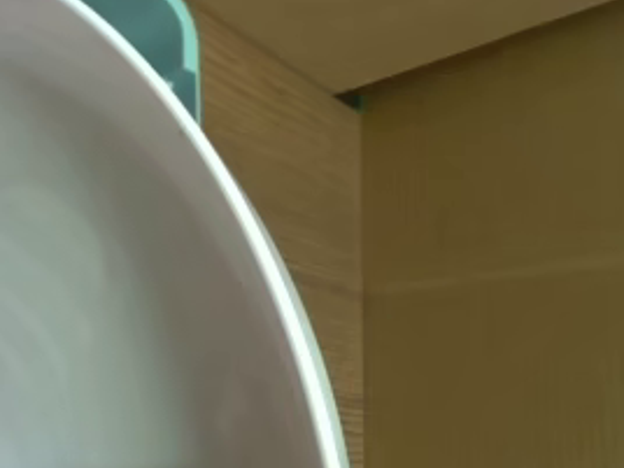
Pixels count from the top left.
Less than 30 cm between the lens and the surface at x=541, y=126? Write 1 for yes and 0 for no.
0
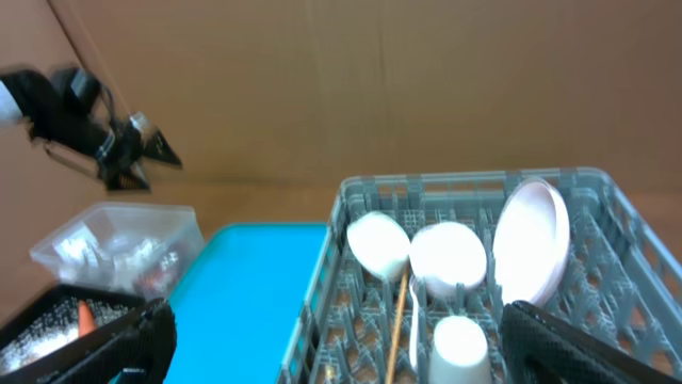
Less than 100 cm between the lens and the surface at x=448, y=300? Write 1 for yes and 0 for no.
1
